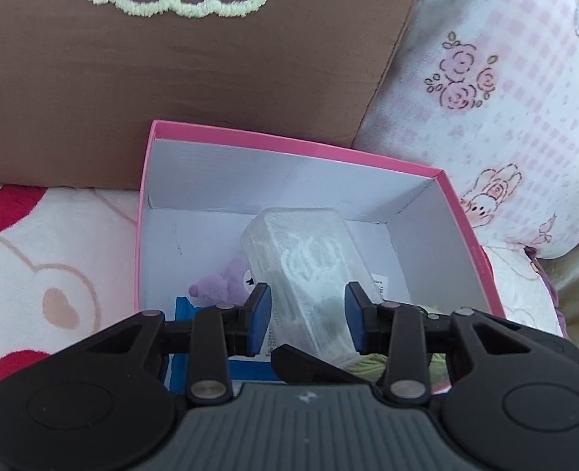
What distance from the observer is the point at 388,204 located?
371 mm

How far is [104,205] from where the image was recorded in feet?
0.93

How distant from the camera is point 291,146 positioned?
265mm

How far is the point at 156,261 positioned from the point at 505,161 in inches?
16.30

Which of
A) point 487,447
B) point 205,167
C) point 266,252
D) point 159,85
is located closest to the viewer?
point 487,447

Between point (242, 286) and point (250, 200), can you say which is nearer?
point (242, 286)

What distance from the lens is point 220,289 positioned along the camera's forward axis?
0.838 feet

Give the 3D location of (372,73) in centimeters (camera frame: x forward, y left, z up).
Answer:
(26.5, -7.2, 14.0)

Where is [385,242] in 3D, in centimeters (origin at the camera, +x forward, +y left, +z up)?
(39.6, -11.5, -0.9)

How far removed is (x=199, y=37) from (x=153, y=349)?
206mm

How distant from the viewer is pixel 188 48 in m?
0.20

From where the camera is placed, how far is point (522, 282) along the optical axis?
0.47 m

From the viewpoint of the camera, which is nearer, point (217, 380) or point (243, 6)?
point (217, 380)

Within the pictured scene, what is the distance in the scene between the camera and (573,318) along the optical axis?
2.195 ft

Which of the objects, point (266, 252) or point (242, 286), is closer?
point (266, 252)

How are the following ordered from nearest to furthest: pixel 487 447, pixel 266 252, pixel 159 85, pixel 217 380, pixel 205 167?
pixel 487 447
pixel 217 380
pixel 266 252
pixel 159 85
pixel 205 167

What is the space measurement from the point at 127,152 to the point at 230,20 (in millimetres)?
137

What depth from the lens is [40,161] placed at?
0.770ft

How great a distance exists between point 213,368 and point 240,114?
22.4cm

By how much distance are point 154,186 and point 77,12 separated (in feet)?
0.53

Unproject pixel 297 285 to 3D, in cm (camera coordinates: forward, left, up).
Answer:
(15.4, -0.3, -2.3)

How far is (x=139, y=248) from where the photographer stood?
0.17 m

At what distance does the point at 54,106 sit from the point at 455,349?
0.29m
